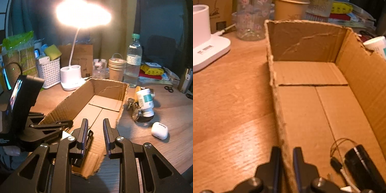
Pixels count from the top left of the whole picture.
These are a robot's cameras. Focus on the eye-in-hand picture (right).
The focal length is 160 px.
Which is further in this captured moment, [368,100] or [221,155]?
[368,100]

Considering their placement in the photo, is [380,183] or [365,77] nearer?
[380,183]

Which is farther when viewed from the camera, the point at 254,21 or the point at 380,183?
the point at 254,21

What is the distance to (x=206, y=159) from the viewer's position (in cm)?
11.1

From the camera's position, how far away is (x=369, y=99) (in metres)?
0.17

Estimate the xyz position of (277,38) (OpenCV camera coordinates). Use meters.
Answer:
(-0.016, -0.079, 0.201)

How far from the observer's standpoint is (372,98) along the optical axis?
168 mm

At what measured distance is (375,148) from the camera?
14.7 centimetres

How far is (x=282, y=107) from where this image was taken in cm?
16.8

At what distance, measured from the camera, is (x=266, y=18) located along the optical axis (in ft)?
0.83

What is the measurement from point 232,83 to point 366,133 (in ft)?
0.55

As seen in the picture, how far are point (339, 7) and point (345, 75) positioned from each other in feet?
1.10

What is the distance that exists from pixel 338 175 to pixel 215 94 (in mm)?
154

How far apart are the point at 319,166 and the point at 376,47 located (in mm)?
187

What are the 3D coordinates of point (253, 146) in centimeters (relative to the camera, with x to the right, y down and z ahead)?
(-3.1, 4.4, 13.0)

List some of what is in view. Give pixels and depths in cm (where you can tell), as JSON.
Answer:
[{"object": "clear jar", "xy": [253, 15]}, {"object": "open cardboard box", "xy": [382, 101], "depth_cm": 15.1}]

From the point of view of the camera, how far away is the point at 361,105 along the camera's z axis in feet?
0.61

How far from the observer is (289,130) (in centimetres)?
14.8
